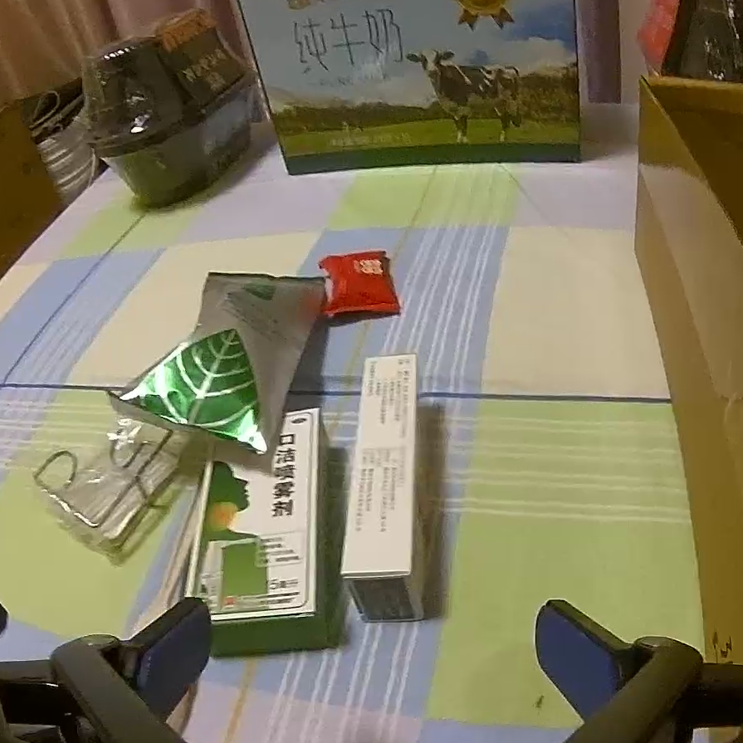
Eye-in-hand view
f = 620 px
Would sliding the red sachet at 358,277 a little rightward in the image bring it nearer to the green leaf pouch?
(1) no
(2) yes
(1) no
Which would leave more of the scene visible when the robot holds it up to its camera, the red sachet at 358,277 or the cardboard box at 441,52?
(1) the red sachet
(2) the cardboard box
(1) the red sachet
To put the green leaf pouch on the opposite side of the red sachet at 358,277 in the camera's view, should it be moved right or left?
(1) left
(2) right
(2) right
If someone assumed the cardboard box at 441,52 was exactly as large as the red sachet at 358,277, would they underestimate or overestimate the size of the cardboard box at 441,52?
(1) underestimate
(2) overestimate
(1) underestimate
